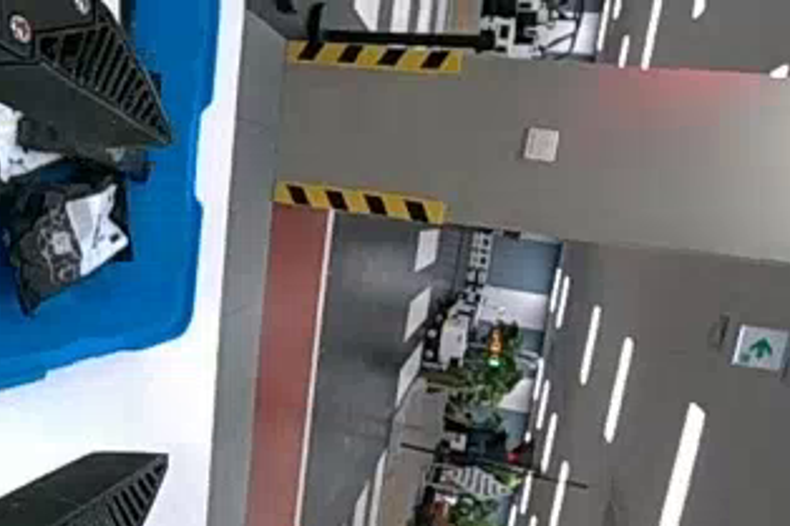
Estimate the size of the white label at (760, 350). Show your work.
Actual size ≈ 23.5 cm
Opposite edges: (757, 369), (764, 327)
Size in the image = √((764 - 757)² + (369 - 327)²) = 43 px
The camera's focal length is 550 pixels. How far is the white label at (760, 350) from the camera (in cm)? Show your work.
Distance = focal length × actual size / size in the image = 550 × 23.5 / 43 = 300.6 cm
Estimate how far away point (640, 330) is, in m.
6.10
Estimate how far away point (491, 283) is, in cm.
1375.9
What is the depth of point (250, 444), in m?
2.76
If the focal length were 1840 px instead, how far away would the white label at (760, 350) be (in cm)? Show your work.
Distance = focal length × actual size / size in the image = 1840 × 23.5 / 43 = 1005.6 cm
